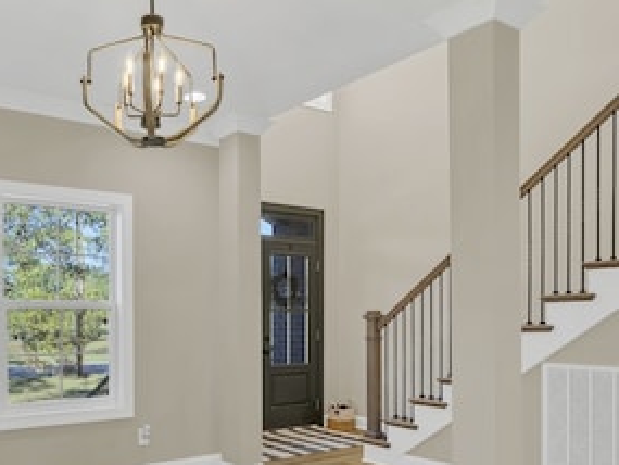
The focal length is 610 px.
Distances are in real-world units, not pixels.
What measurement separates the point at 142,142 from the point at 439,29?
192cm

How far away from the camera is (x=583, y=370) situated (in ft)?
14.0

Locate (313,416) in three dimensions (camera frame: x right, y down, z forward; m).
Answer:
(0.03, 2.18, 7.22)

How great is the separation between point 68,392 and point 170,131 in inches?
83.6

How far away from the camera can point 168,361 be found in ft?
15.1

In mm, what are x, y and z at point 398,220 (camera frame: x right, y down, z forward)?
(885, -90, 7131)

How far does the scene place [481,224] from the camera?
3.31 m

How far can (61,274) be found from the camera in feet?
13.8

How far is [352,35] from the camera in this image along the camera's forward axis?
3706mm

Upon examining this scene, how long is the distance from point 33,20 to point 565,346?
379 centimetres

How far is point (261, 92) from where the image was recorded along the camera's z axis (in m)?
4.44

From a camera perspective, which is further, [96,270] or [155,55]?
[96,270]

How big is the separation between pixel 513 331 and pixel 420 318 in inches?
127

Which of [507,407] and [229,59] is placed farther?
[229,59]

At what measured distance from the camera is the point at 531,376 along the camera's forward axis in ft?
14.9

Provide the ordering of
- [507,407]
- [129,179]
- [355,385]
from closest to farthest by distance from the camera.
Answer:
[507,407]
[129,179]
[355,385]

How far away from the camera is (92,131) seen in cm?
440

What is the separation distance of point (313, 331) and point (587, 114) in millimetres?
3362

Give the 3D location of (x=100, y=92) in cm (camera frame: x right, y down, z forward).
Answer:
(-146, -97, 420)

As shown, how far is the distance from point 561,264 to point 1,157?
15.1ft

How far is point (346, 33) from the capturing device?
3669 mm

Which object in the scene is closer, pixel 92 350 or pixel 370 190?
pixel 92 350

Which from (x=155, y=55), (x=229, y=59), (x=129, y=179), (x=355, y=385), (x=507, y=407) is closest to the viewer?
(x=155, y=55)
